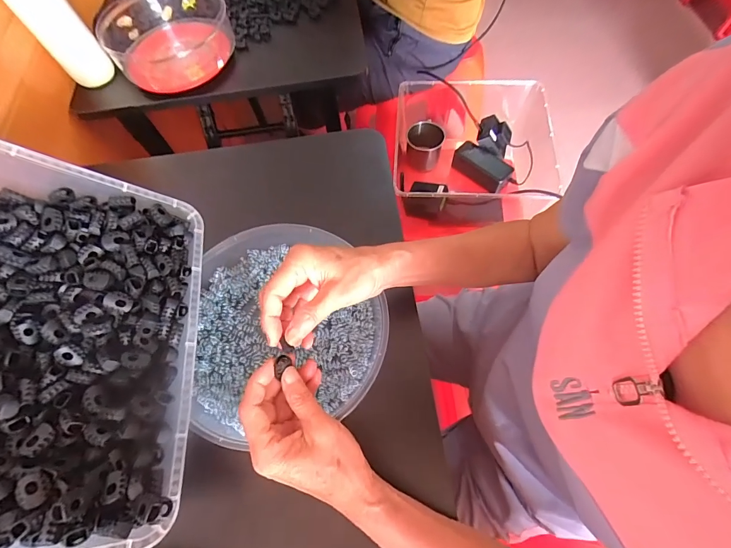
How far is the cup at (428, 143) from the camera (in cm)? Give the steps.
Endpoints: (425, 120), (425, 171)
Actual span ≈ 11.9 cm
Apparent span = 171 - 120 = 51 px
Focal length ≈ 350 px
Distance from the camera = focal length * actual span / apparent span = 350 * 11.9 / 51 = 81.7 cm
